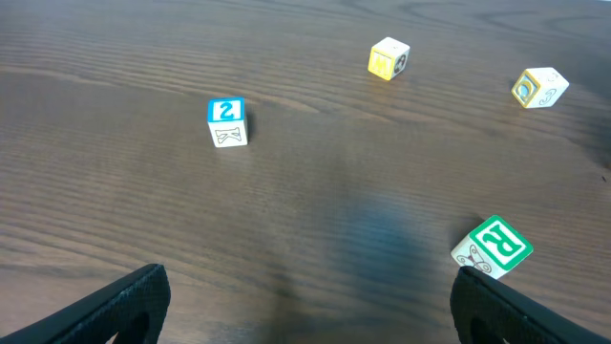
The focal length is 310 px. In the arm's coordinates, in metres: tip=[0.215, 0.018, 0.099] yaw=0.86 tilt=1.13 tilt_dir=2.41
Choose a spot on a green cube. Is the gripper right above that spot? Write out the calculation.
Green cube: pixel (493, 248)
Spot straight below the gripper: below the image
Offset right in the image: about 0.119 m
Offset up in the image: about 0.049 m
Image right, in the arm's axes = (cos(yaw), sin(yaw)) = (cos(0.86), sin(0.86)) = (0.652, 0.758)
Image up, in the arm's axes = (-sin(yaw), cos(yaw)) = (-0.758, 0.652)
Move = offset right * image right + offset up * image up = 0.119 * (0.652, 0.758) + 0.049 * (-0.758, 0.652) = (0.040, 0.122) m
New position = tip + move = (0.215, 0.018) + (0.040, 0.122) = (0.255, 0.140) m
Distance to move = sqrt(0.040^2 + 0.122^2) = 0.128 m
Lined up (within 0.02 m)? 0.128 >= 0.02, so no
